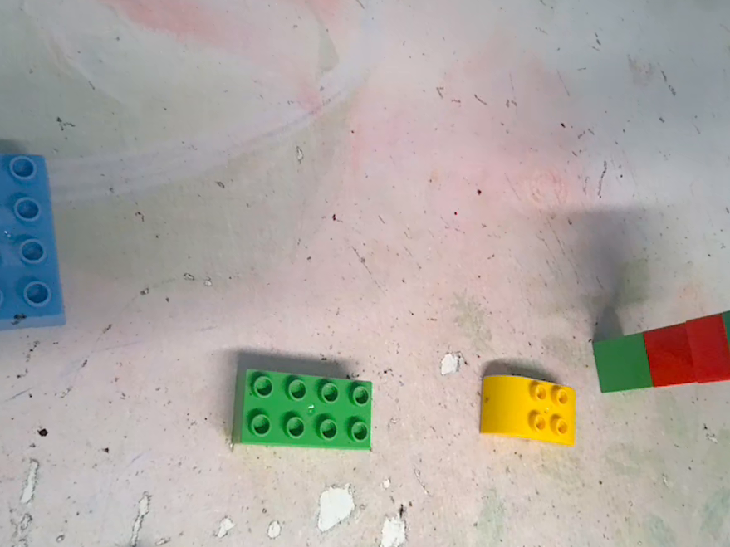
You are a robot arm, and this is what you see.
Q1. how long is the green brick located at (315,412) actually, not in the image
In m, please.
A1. 0.062 m.

